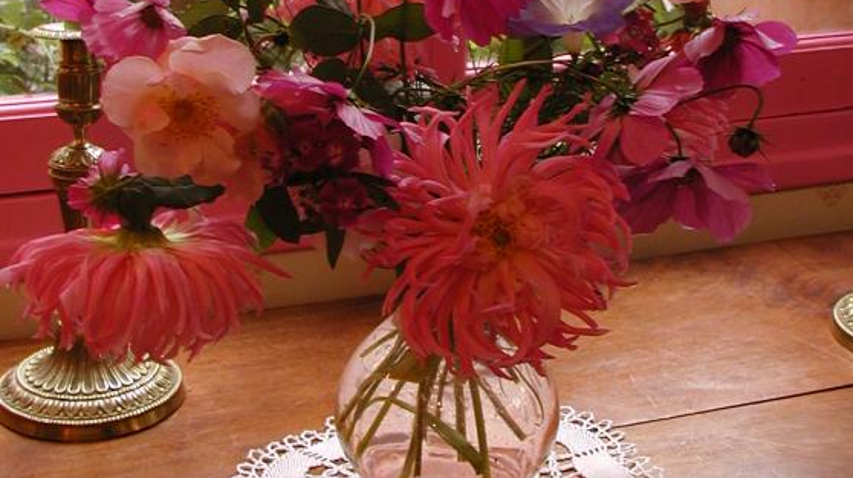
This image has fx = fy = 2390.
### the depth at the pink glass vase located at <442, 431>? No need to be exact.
About 128 cm from the camera.

